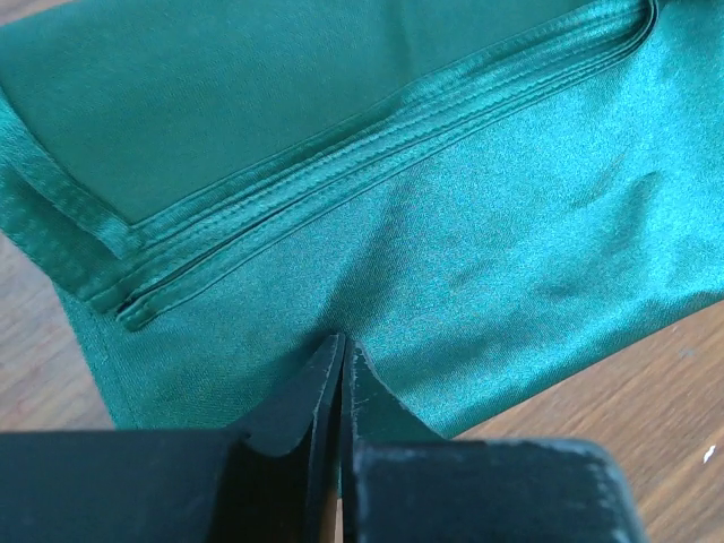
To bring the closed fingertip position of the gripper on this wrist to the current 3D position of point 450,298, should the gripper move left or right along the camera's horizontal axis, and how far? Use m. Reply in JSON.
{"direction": "right", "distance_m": 0.037}

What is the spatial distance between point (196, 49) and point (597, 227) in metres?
0.151

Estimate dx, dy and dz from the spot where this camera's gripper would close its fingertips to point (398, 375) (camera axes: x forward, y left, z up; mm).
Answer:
(6, -18, -10)

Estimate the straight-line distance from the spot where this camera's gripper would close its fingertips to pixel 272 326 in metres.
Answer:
0.025

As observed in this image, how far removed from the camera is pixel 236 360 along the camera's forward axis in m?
0.142

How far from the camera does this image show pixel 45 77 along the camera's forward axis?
0.395 feet

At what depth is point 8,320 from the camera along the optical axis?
131 millimetres

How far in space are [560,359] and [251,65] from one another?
149 mm

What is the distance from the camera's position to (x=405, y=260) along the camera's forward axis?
0.493ft

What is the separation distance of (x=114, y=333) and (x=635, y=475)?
8.56 inches

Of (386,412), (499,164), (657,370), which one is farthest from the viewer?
(657,370)

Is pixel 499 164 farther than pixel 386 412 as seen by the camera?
Yes

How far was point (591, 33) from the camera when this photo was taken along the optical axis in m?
0.153

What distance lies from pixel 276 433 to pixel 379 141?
0.099m

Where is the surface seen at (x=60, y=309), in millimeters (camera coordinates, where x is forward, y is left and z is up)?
(133, 94, -10)

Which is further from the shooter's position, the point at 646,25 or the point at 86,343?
the point at 646,25

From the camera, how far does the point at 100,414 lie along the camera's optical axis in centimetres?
14.0

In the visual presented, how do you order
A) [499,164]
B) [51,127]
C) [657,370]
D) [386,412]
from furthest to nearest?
1. [657,370]
2. [499,164]
3. [51,127]
4. [386,412]

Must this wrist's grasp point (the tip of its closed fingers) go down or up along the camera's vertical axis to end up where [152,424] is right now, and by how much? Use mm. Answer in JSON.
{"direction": "down", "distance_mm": 24}

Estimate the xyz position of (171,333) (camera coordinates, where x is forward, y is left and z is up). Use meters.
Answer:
(0.136, 0.061, -0.018)

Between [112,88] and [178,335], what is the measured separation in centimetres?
7.4

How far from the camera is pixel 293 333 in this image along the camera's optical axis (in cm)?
14.4

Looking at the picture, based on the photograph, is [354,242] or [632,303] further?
[632,303]

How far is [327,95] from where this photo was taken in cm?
13.6

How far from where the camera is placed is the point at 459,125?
0.485 ft

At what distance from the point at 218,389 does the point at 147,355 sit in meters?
0.024

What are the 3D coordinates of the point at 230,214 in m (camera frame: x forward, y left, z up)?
(0.134, 0.043, 0.019)
